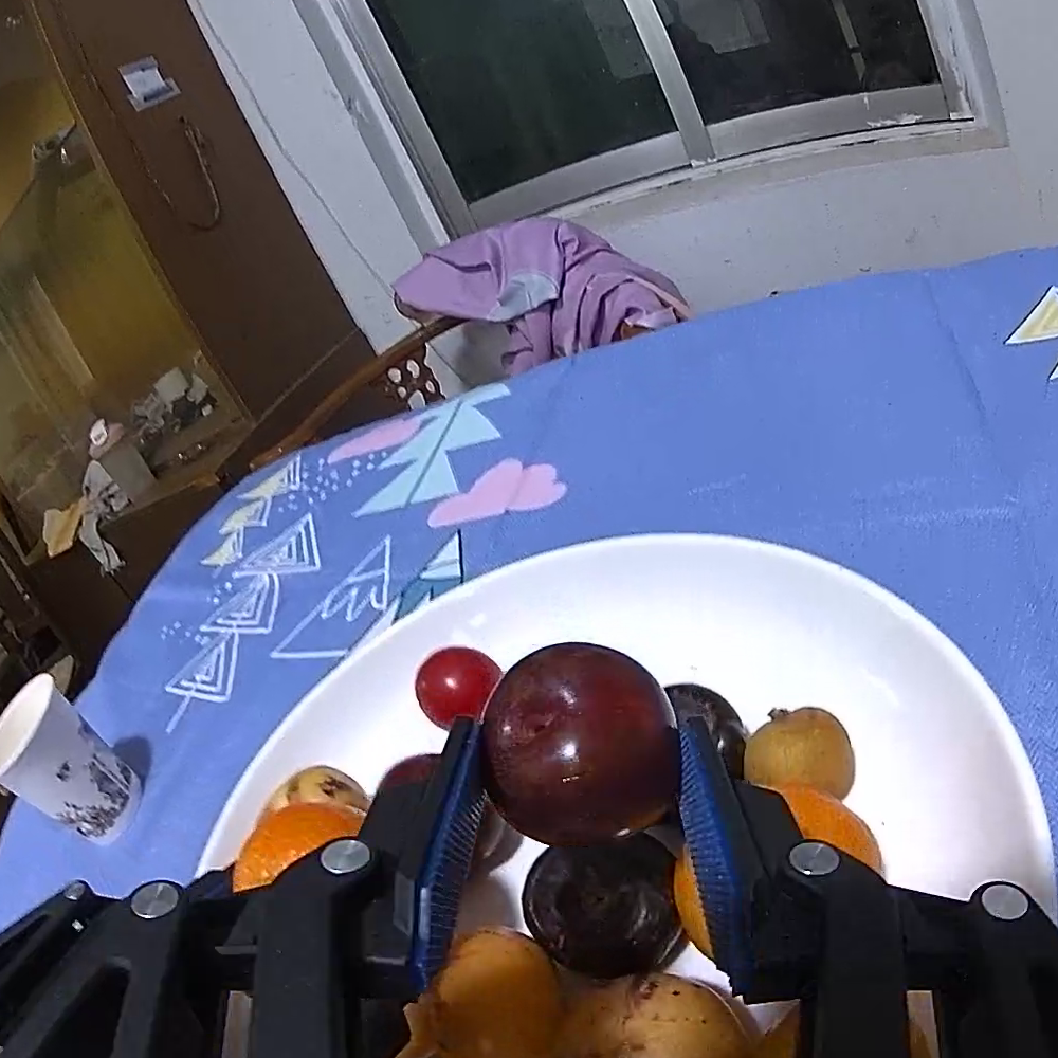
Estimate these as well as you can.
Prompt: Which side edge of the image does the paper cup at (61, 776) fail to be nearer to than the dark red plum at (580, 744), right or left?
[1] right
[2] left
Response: 1

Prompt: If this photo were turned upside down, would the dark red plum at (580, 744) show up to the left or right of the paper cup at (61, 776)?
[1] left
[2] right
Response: 1

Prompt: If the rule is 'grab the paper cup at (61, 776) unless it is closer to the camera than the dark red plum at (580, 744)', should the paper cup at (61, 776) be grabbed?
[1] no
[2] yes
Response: 2

